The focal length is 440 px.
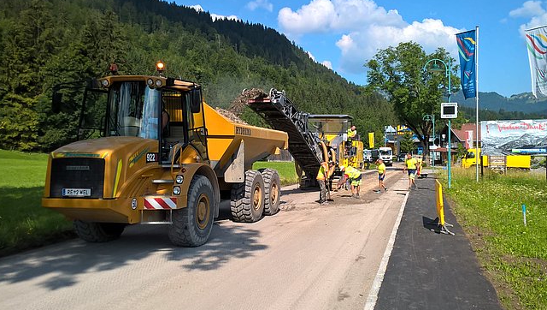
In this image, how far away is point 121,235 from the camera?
917cm

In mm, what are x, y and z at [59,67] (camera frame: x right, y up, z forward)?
(-27421, 11225, 56307)

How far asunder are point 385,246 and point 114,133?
543 cm

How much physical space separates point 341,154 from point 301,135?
17.0ft

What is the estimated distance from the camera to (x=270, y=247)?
8.13 metres

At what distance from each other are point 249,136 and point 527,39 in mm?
15453

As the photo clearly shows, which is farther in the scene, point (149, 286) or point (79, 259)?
point (79, 259)

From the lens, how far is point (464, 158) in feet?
141

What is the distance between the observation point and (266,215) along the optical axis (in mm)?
12308

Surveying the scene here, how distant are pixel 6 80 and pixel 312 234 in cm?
6405

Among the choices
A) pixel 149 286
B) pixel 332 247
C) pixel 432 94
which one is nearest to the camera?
pixel 149 286

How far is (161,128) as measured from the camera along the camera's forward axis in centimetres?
787

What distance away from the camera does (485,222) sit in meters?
10.6

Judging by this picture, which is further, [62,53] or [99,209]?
[62,53]

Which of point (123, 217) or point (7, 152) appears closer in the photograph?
point (123, 217)

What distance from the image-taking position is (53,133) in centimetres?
5478

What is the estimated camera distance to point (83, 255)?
7423mm

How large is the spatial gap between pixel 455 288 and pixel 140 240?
5.83m

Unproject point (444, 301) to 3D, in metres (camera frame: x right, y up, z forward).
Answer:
(2.08, -1.78, 5.28)

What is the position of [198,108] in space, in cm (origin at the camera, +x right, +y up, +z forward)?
(-134, 84, 788)

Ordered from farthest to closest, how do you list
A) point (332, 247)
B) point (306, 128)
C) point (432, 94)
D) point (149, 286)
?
1. point (432, 94)
2. point (306, 128)
3. point (332, 247)
4. point (149, 286)

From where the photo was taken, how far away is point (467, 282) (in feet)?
19.9

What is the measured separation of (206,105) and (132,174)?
3304 millimetres
